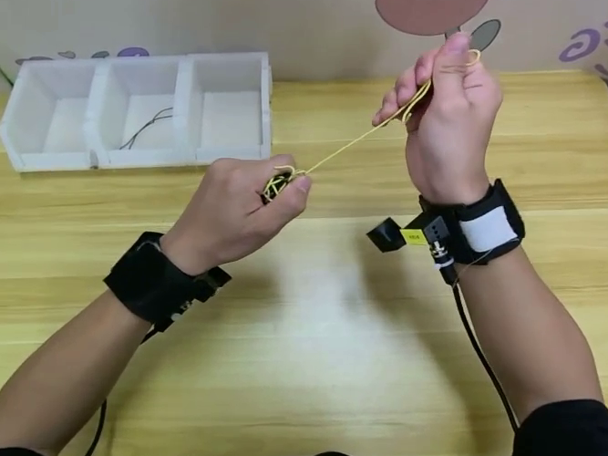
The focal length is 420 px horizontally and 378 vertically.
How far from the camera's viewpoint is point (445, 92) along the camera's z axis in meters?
0.29

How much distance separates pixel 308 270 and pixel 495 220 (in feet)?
0.91

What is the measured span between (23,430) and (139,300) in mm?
138

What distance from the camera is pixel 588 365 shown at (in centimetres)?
34.8

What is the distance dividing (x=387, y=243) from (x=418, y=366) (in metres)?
0.22

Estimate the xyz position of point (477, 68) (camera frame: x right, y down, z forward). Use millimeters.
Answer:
(124, -126, 297)

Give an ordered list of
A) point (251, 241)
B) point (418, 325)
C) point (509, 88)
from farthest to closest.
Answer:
point (509, 88)
point (418, 325)
point (251, 241)

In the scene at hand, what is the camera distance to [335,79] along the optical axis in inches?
26.63

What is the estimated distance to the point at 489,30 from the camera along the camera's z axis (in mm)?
590

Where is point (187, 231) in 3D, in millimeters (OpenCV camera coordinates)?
(-90, 3, 320)

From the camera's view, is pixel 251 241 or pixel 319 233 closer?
pixel 251 241

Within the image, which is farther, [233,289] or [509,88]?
[509,88]

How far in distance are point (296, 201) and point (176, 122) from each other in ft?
1.10

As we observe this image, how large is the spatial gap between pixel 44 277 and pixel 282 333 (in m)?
0.32

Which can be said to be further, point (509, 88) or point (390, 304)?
point (509, 88)

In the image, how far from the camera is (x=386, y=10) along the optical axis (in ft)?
1.72

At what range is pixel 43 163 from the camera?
1.865ft

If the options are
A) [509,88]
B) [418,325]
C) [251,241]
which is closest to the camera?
[251,241]

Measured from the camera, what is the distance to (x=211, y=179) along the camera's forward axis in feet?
1.02

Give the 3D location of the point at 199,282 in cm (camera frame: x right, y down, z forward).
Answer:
(-8.4, 4.8, 33.5)

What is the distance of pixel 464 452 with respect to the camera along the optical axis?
17.98 inches

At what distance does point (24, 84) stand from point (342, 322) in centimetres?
57.7

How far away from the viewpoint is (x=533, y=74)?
26.06 inches
